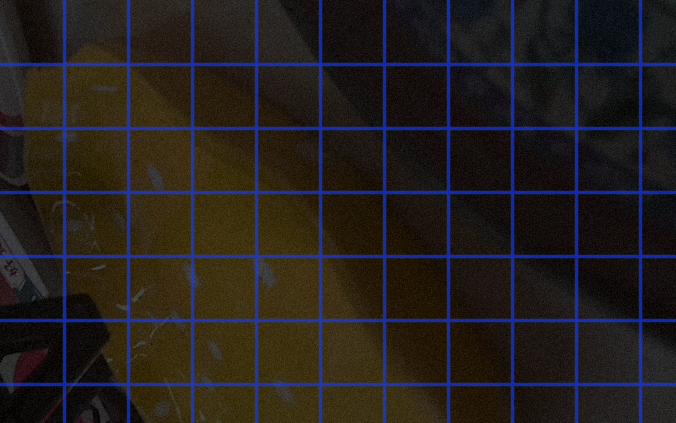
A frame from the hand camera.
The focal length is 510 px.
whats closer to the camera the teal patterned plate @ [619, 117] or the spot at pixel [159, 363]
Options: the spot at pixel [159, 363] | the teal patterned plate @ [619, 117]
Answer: the teal patterned plate @ [619, 117]
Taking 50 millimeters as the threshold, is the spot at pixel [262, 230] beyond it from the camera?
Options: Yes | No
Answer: Yes
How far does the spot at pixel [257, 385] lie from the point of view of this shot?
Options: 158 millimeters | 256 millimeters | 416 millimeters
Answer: 158 millimeters
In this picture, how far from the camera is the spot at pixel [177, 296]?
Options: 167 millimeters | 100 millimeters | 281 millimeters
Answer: 167 millimeters
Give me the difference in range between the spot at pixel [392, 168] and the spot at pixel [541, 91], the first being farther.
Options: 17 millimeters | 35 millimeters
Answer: 35 millimeters
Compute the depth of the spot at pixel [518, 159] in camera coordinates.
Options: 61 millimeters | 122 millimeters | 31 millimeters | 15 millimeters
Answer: 61 millimeters
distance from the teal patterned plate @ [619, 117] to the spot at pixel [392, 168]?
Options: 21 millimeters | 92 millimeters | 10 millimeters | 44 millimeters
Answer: 44 millimeters
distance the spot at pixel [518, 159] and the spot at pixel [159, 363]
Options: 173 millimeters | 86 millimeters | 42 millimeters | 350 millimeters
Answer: 173 millimeters
